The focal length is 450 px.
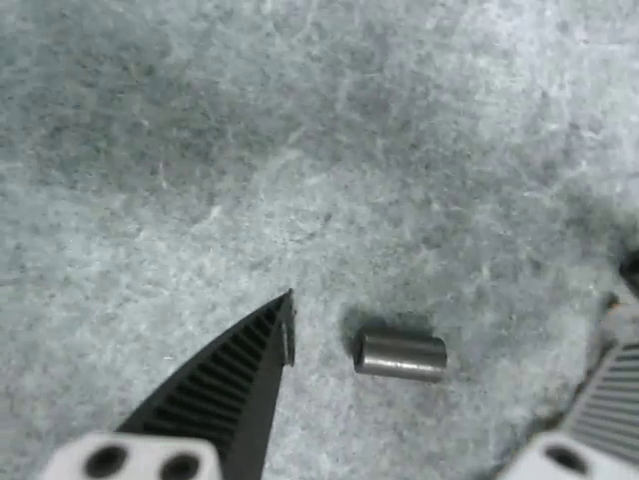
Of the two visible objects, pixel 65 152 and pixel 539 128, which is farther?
pixel 539 128

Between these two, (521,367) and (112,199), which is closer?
(112,199)

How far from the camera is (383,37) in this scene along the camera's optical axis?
0.607 feet

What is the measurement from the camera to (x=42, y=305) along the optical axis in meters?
0.174

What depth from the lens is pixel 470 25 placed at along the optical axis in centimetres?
18.9

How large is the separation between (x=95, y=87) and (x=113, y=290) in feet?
0.257

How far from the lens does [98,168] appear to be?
17.4cm

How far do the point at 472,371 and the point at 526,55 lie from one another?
136mm

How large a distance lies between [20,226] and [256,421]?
0.134 metres

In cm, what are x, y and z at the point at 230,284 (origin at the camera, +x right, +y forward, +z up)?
(-3.6, 18.1, -1.8)

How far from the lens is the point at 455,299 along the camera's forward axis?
191 millimetres

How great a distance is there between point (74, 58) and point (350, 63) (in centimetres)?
10.7

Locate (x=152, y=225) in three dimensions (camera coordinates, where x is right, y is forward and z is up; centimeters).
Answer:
(-6.6, 17.7, 0.5)

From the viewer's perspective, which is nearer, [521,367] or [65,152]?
[65,152]

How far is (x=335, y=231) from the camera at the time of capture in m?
0.185

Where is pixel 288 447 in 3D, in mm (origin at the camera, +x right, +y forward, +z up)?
(-13, 186, -86)

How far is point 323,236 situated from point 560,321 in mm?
110

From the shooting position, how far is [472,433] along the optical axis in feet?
0.637

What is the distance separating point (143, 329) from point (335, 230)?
0.086m

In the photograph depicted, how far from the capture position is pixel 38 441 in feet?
0.572

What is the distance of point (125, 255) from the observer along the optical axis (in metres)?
0.176
